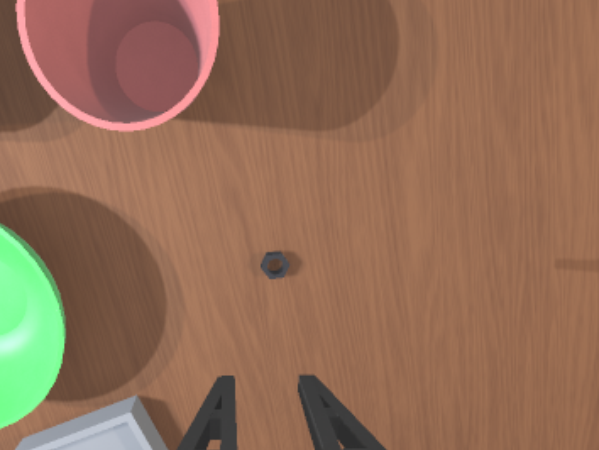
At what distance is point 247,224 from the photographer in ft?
0.831

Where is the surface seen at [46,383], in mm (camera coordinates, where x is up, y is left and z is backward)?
(-92, 149, -200)

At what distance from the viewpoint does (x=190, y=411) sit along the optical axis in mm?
270

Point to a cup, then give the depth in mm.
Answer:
[117,16], 200 mm

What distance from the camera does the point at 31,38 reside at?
14.3 cm

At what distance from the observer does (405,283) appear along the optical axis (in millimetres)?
280

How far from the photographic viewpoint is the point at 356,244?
269mm

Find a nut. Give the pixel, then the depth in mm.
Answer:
(274, 273), 257 mm

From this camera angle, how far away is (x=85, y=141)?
22.6 centimetres

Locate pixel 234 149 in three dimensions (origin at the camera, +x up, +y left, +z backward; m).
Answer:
(0.045, 0.043, -0.244)

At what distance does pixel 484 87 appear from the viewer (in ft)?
0.869

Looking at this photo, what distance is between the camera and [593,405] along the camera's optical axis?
0.324 m
